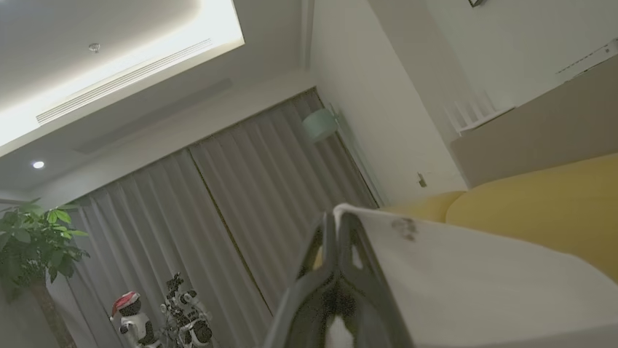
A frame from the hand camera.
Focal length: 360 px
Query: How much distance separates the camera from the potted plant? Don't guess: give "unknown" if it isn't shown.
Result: 2.75 m
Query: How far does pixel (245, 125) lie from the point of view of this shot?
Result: 3.75 m
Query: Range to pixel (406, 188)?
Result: 2.55 m
